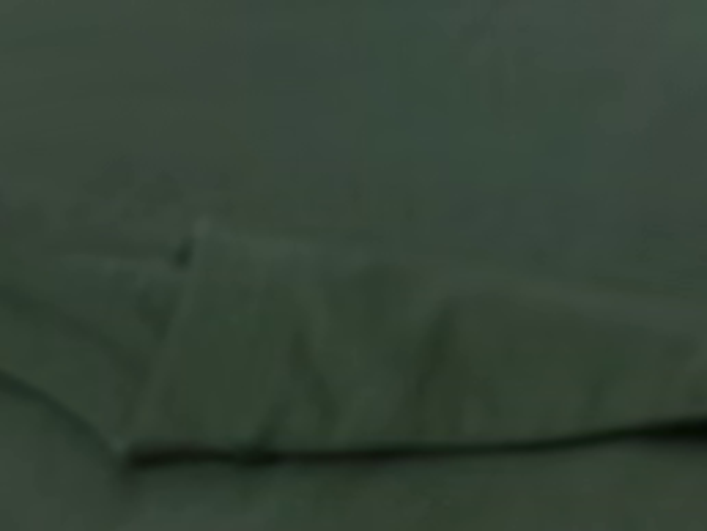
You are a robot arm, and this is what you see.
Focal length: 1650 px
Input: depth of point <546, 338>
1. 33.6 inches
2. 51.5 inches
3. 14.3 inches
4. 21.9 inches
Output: 3.
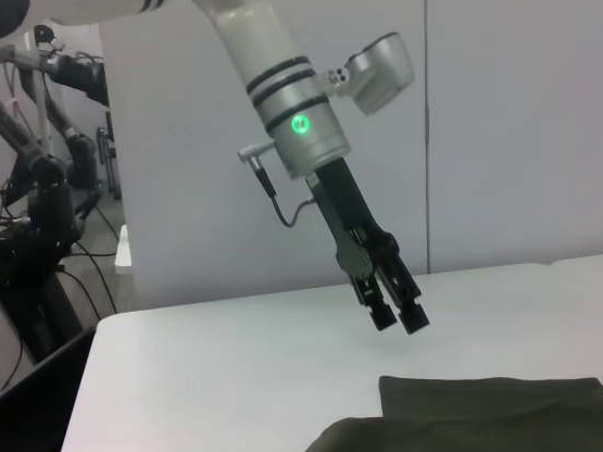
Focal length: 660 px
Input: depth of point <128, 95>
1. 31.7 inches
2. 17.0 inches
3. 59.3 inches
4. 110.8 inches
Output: 1.
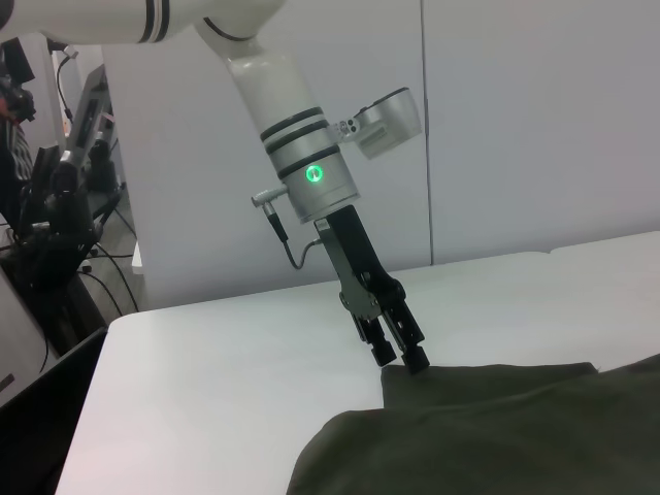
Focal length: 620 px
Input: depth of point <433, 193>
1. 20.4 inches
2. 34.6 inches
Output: 2.
